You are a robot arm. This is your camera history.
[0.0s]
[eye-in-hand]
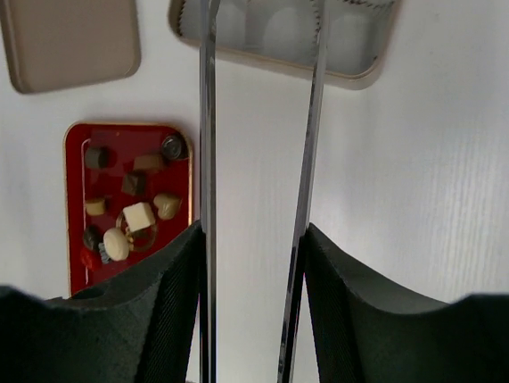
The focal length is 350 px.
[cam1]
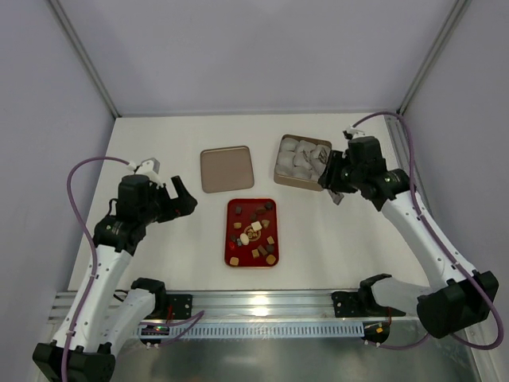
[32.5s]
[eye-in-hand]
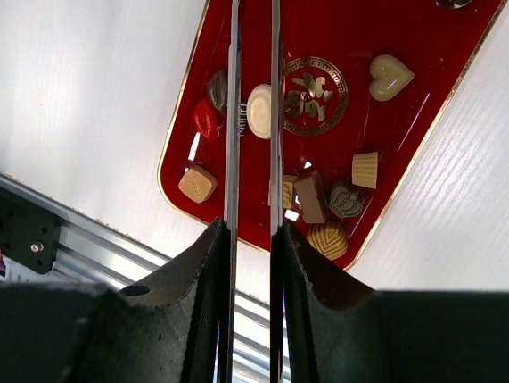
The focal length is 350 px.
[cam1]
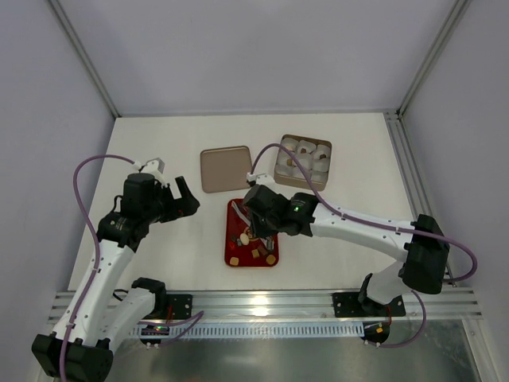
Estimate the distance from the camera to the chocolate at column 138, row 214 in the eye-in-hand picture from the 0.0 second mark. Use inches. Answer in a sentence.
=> Its depth is about 14.9 inches.
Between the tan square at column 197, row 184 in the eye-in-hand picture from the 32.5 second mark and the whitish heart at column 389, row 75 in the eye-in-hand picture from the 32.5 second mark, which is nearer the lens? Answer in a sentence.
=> The whitish heart is nearer the lens.
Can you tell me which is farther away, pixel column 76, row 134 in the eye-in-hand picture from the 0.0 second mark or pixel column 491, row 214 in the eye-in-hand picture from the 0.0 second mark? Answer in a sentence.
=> Pixel column 76, row 134 in the eye-in-hand picture from the 0.0 second mark is the farther one.
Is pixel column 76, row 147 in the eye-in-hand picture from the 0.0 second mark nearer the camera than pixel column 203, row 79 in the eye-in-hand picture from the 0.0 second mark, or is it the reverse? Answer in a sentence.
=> Pixel column 203, row 79 in the eye-in-hand picture from the 0.0 second mark is closer to the camera.
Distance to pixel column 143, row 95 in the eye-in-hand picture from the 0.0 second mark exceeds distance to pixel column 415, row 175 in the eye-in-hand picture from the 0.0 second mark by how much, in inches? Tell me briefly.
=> Roughly 3.0 inches farther from the camera.
